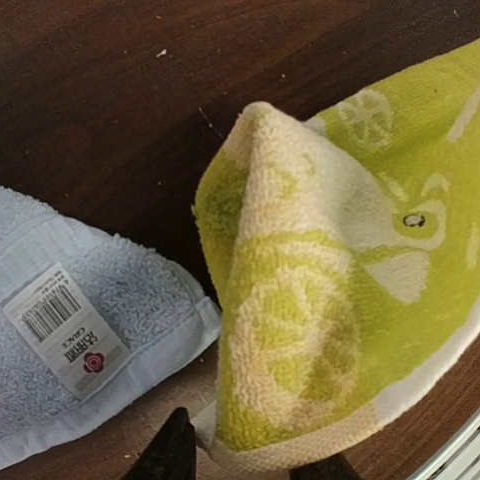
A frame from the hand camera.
tool tip to the towel at pixel (x=8, y=274) along axis - 3.0 cm
Gripper-view vertical move to the towel at pixel (x=8, y=274) - up
sideways alignment to the towel at pixel (x=8, y=274) - left 8.9 cm
